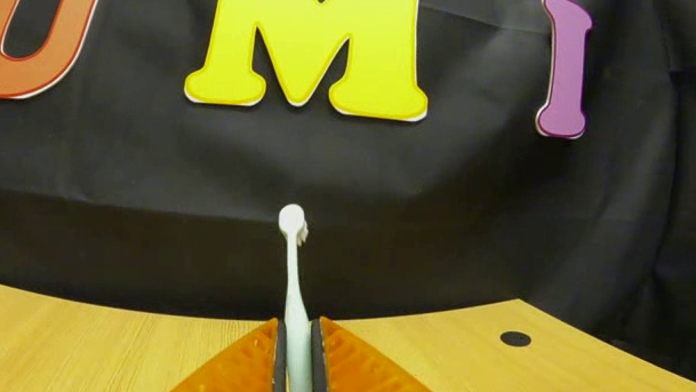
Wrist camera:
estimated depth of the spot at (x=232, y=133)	44.5 centimetres
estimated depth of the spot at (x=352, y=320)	53.3 centimetres
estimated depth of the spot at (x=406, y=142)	50.9 centimetres
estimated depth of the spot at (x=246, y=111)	44.9 centimetres
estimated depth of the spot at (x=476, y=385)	36.9 centimetres
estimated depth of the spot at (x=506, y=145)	54.9 centimetres
